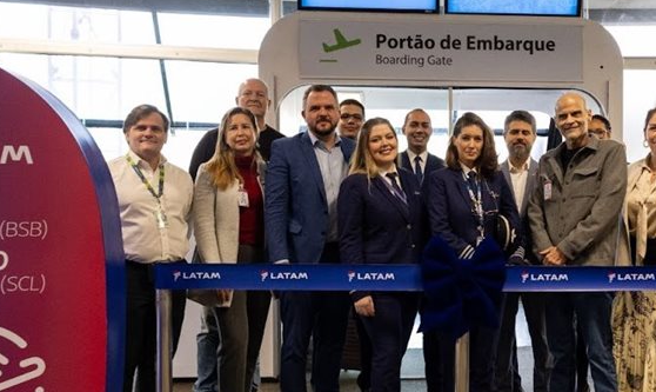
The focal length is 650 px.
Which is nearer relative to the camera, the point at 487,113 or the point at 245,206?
the point at 245,206

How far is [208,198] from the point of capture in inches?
133

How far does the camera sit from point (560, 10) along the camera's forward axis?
470cm

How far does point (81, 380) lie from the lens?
270 cm

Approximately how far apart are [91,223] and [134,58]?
13.1 ft

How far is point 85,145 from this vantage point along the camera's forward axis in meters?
2.71

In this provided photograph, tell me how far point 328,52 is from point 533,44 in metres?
1.49

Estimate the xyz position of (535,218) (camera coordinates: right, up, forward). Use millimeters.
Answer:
(1056, -114, 3154)

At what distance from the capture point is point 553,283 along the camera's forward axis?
2.66m

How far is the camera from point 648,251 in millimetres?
2886

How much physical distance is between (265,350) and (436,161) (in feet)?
6.26

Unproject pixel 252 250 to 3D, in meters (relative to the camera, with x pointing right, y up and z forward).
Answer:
(-0.37, -0.29, 3.58)

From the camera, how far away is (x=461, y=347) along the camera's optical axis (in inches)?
111

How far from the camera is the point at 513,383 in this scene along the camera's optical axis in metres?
3.98

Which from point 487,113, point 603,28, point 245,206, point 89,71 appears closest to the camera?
point 245,206

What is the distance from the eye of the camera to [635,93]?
5975 mm

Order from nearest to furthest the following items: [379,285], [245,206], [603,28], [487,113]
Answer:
1. [379,285]
2. [245,206]
3. [603,28]
4. [487,113]

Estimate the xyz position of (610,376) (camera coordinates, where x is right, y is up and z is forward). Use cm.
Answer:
(133, -85, 284)

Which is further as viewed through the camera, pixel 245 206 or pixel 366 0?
pixel 366 0

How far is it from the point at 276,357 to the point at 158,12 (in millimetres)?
4139

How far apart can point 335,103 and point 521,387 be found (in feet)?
7.20

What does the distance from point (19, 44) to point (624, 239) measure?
5487 millimetres
